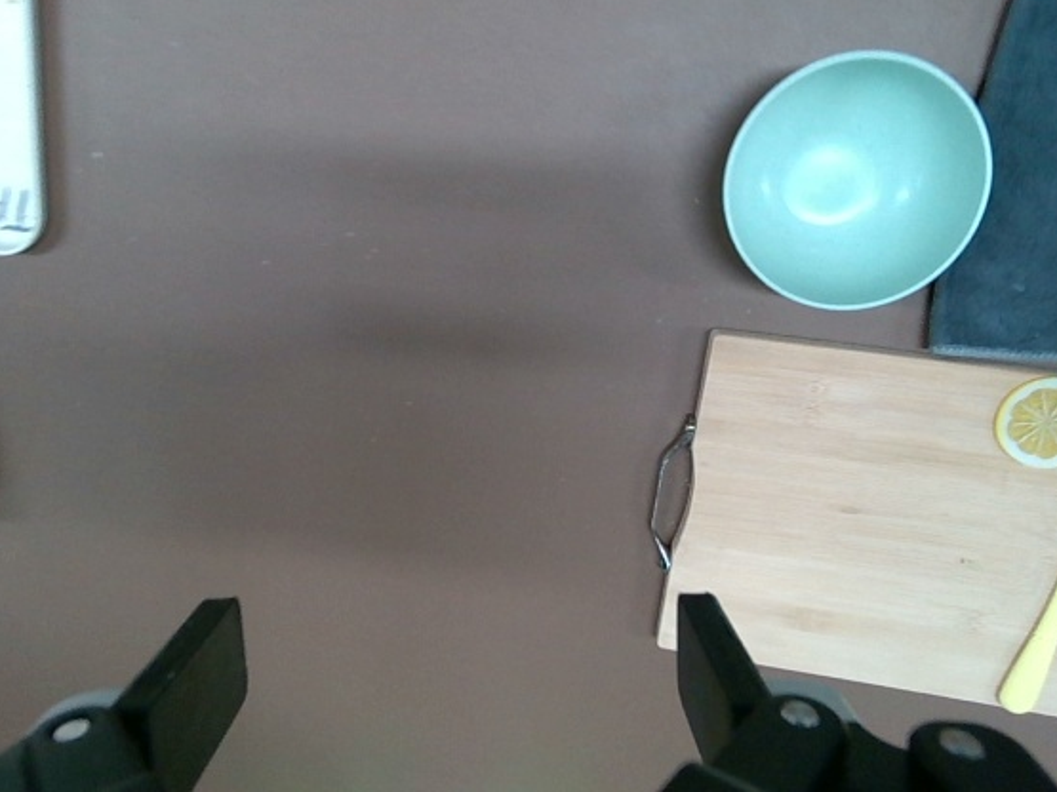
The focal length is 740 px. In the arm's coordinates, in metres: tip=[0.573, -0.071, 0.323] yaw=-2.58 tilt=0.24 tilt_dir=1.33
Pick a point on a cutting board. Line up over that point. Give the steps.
Cutting board: pixel (873, 545)
Where the gripper would land: (574, 292)
Offset right in the image ≈ 0.199 m
Offset up in the image ≈ -0.162 m
Image right, in the arm's axes = (cos(yaw), sin(yaw)) = (cos(-2.58), sin(-2.58)) = (-0.846, -0.533)
Image up, in the arm's axes = (-sin(yaw), cos(yaw)) = (0.533, -0.846)
Move = offset right * image right + offset up * image up = 0.199 * (-0.846, -0.533) + (-0.162) * (0.533, -0.846) = (-0.255, 0.031) m
Target = tip + move = (0.573, -0.071) + (-0.255, 0.031) = (0.318, -0.040) m
Length of the move = sqrt((-0.255)^2 + 0.031^2) = 0.257 m
Lined up to begin with (within 0.02 m)? 0.257 >= 0.02, so no
